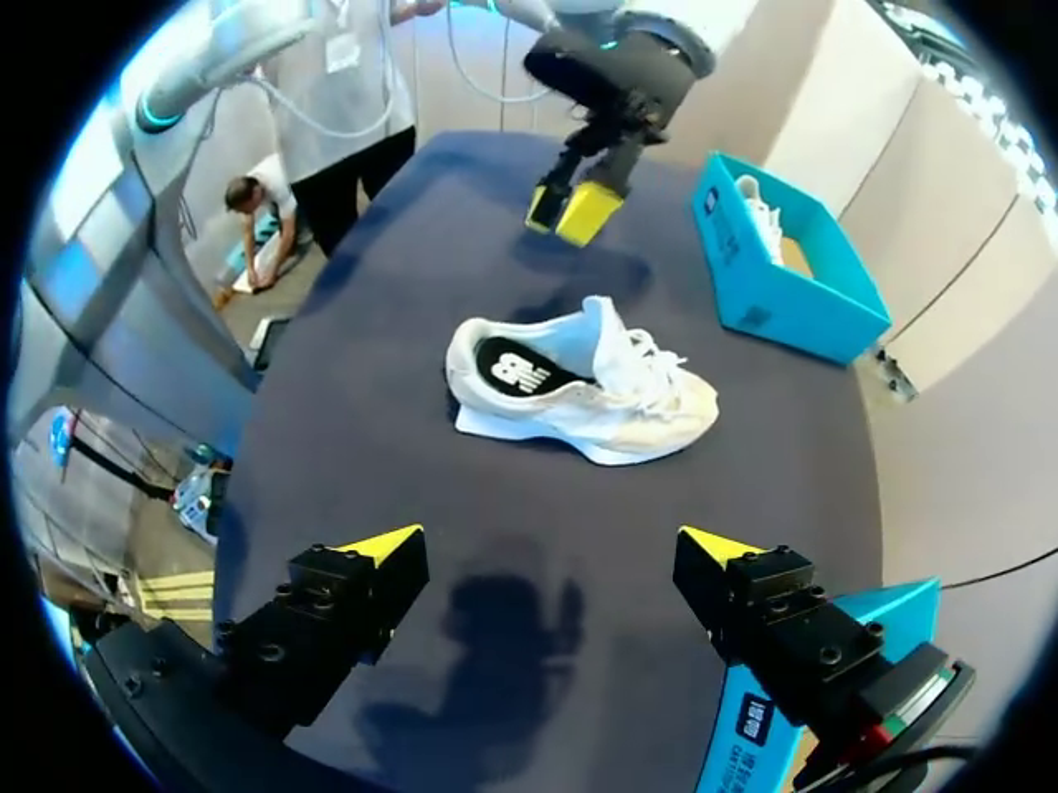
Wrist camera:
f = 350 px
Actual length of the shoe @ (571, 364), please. 218 mm
